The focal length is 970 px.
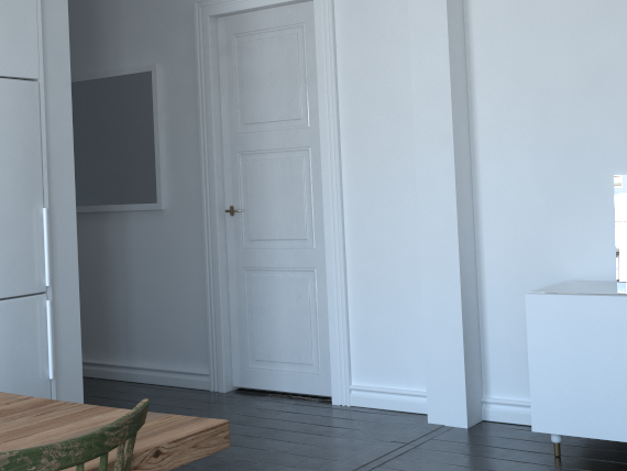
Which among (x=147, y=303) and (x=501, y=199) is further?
(x=147, y=303)

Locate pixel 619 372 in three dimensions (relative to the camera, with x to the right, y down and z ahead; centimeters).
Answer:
(129, 57, 415)

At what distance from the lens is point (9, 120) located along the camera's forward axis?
432cm

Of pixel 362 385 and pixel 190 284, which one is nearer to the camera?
pixel 362 385

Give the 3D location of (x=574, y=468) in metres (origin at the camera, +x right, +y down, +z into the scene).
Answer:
(1.11, 0.99, 4.24)

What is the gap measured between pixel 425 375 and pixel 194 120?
2178 millimetres

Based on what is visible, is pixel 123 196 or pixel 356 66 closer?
pixel 356 66

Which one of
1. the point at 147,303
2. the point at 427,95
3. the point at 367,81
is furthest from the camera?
the point at 147,303

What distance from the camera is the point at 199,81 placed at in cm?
606

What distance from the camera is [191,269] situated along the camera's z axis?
6.22 m

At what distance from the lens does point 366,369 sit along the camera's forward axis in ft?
18.1

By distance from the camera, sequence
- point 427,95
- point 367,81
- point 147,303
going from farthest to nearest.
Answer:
point 147,303 → point 367,81 → point 427,95

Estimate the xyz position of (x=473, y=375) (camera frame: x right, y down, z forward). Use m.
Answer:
(0.82, 0.71, 5.04)

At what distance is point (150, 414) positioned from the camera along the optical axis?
2.39 meters

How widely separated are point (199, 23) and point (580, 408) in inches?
130

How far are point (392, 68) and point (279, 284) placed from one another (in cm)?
150

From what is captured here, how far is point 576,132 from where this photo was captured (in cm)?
475

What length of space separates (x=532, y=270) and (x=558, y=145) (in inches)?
25.2

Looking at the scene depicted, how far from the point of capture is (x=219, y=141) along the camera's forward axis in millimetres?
6059

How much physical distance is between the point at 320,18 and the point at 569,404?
256 cm

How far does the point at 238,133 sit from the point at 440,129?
155 cm

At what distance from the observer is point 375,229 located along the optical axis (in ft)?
17.8

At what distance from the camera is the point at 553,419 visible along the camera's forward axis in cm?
434
